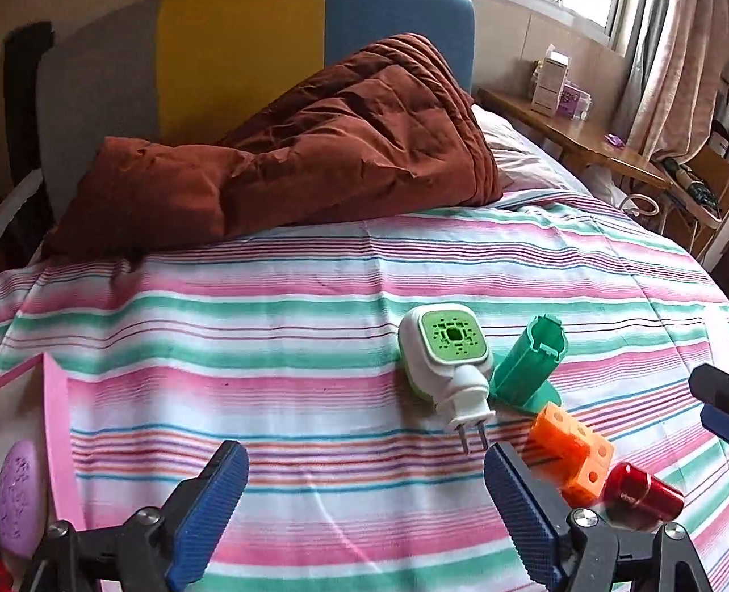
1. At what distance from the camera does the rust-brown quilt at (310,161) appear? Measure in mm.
286 millimetres
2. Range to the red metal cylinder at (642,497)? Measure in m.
0.139 metres
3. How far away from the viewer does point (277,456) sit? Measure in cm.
16.7 centimetres
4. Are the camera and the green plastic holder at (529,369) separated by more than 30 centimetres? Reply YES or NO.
NO
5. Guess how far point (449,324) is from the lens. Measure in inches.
7.8 inches
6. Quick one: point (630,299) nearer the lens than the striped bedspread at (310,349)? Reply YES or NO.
NO
